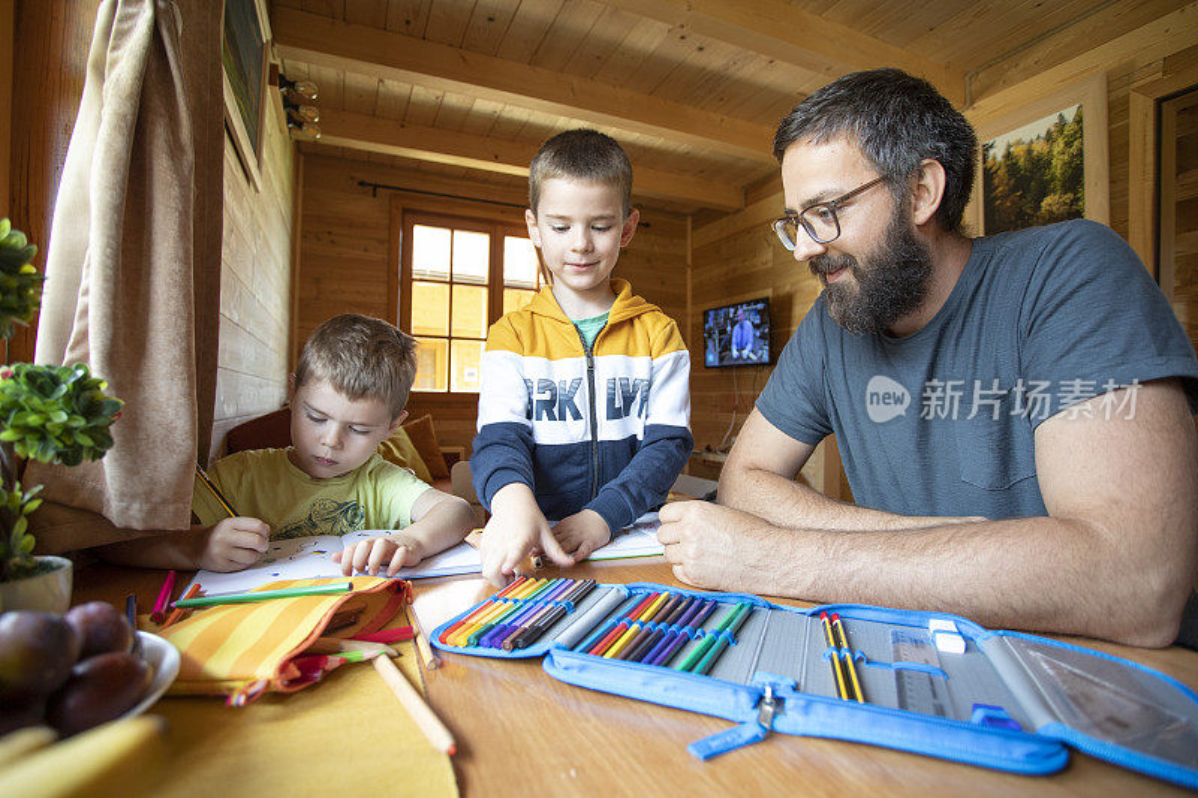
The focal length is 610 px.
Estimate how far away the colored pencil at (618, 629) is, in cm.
52.5
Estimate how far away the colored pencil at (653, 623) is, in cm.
52.8
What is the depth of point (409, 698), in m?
0.423
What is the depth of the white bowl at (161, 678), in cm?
40.3
